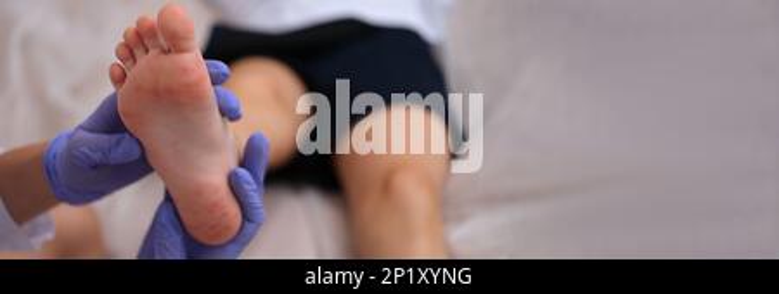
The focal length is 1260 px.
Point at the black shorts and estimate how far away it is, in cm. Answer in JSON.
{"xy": [336, 63], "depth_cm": 163.2}
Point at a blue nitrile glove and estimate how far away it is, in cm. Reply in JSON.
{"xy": [111, 149], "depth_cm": 124.1}
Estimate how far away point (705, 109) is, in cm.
159.5
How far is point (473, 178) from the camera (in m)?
1.577
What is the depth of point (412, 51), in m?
1.697
